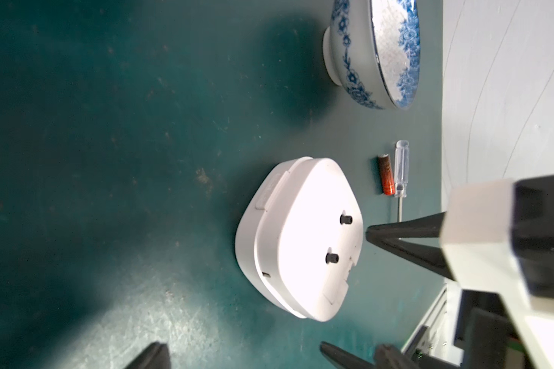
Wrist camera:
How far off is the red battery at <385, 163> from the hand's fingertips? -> 10.9 inches
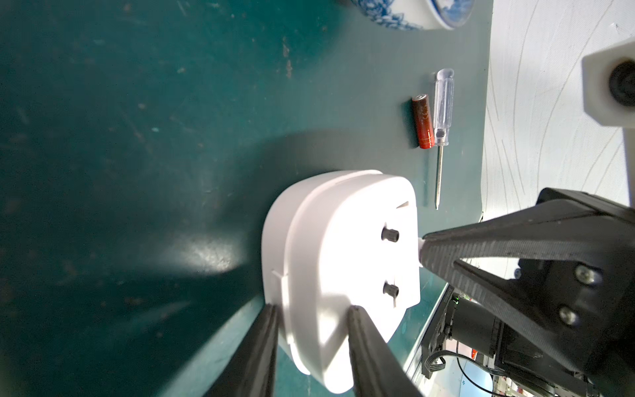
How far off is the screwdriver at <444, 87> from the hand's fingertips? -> 9.8 inches
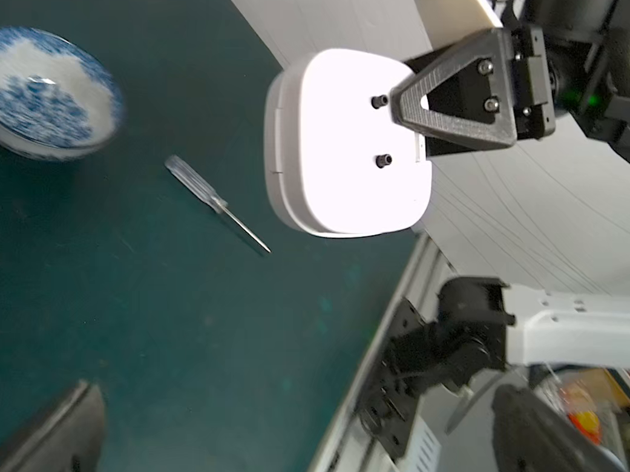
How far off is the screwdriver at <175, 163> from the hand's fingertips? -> 14.4 inches
